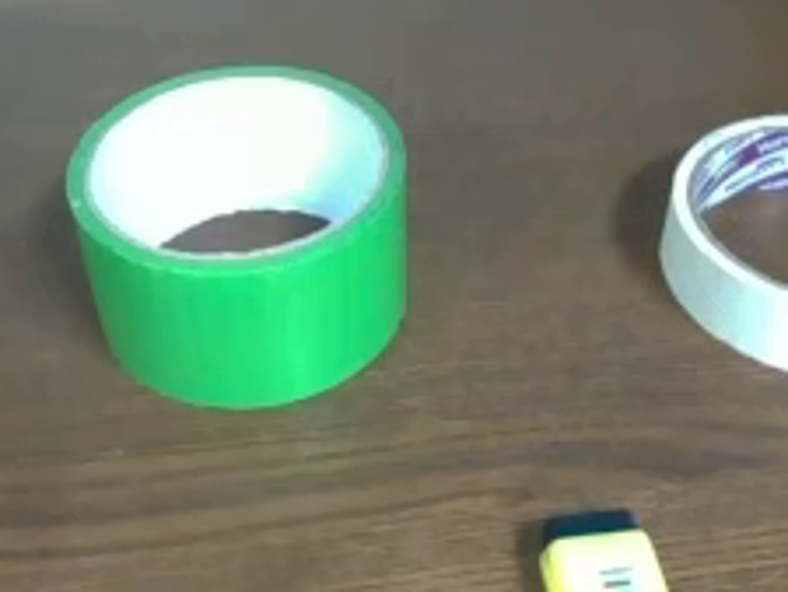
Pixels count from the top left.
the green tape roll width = 8.2 centimeters
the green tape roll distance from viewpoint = 28.5 centimeters
